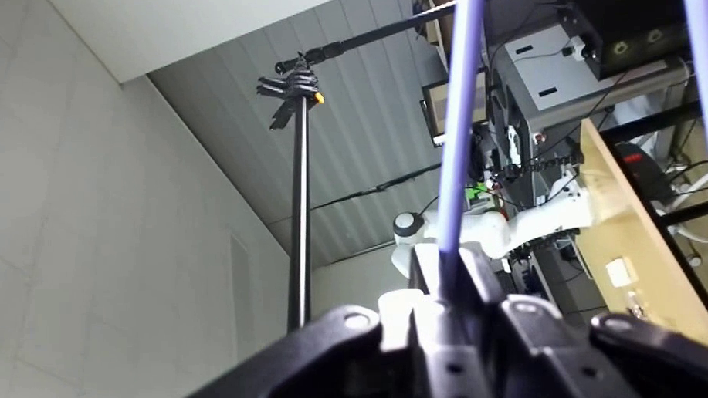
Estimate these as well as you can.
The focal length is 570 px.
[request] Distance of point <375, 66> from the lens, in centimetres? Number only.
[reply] 376
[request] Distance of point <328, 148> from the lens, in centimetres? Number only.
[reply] 428
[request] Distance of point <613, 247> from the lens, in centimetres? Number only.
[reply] 193
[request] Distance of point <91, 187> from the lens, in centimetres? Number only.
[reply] 248
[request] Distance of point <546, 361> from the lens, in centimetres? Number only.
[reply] 10
